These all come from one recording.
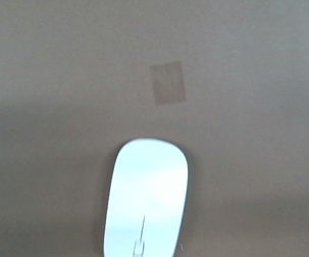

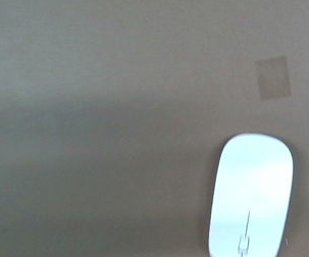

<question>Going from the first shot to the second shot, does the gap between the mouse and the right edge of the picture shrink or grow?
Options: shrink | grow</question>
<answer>shrink</answer>
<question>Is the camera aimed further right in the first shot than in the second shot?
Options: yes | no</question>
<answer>yes</answer>
